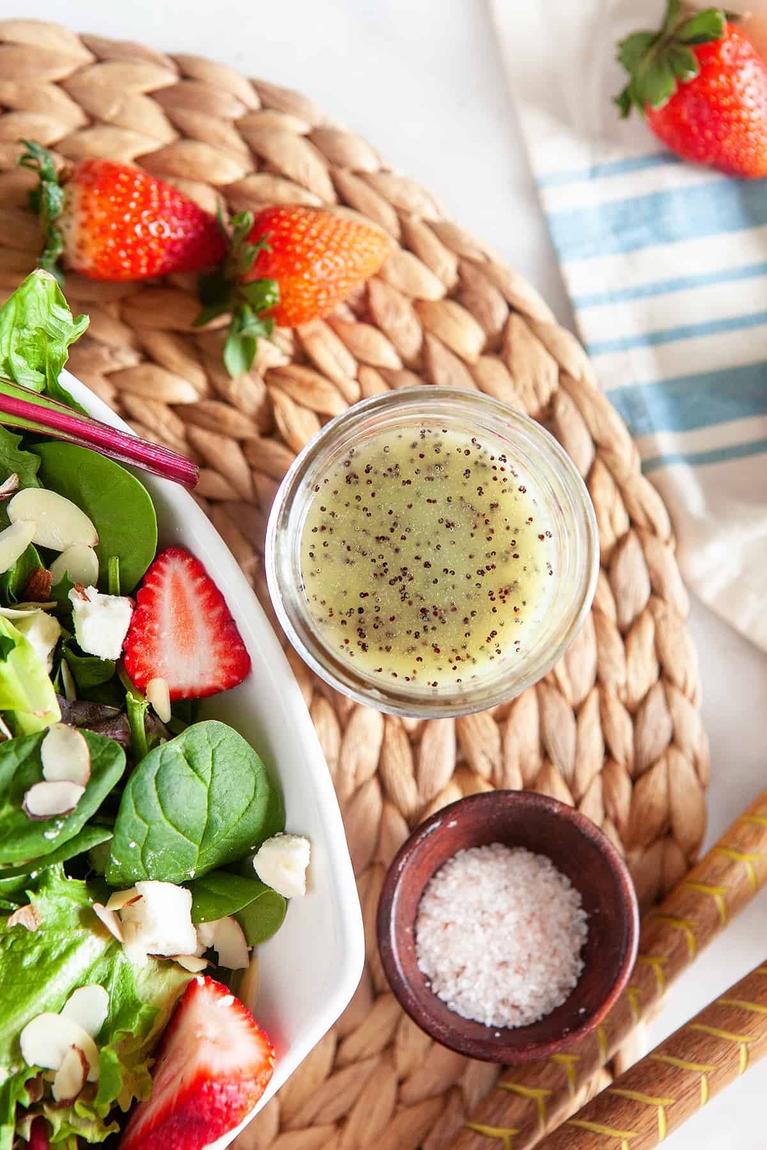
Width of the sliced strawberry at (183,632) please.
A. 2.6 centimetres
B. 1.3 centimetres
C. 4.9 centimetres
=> A
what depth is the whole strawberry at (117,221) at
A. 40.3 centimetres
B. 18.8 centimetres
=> A
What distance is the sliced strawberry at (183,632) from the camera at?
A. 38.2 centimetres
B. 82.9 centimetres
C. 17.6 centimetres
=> A
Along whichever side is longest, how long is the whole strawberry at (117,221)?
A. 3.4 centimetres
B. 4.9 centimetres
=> B
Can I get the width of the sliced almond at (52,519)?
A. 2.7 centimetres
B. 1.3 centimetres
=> B
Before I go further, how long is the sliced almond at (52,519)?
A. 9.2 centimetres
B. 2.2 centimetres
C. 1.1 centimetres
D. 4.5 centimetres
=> B
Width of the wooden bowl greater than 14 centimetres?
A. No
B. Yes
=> A
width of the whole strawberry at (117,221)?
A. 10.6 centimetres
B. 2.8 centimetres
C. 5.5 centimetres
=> B
